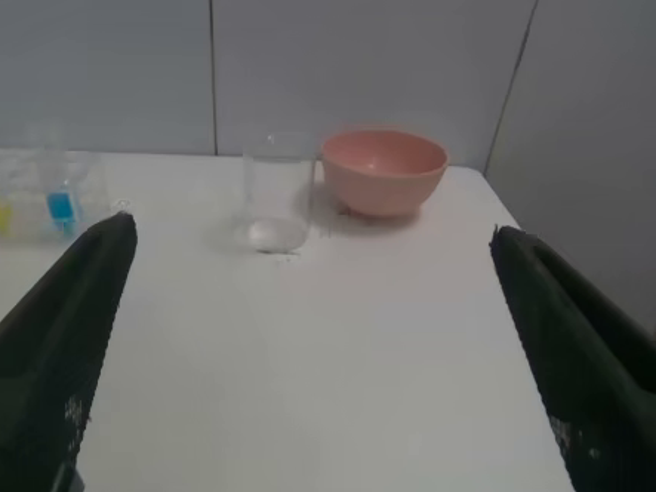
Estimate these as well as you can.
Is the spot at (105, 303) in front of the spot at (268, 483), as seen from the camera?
yes
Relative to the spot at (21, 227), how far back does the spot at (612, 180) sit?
Close to 28.9 cm.
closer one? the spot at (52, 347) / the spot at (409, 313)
That's the spot at (52, 347).
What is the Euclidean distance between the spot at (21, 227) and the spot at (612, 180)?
The distance is about 80.2 cm.
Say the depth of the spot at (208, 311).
Depth: 42.4 cm.
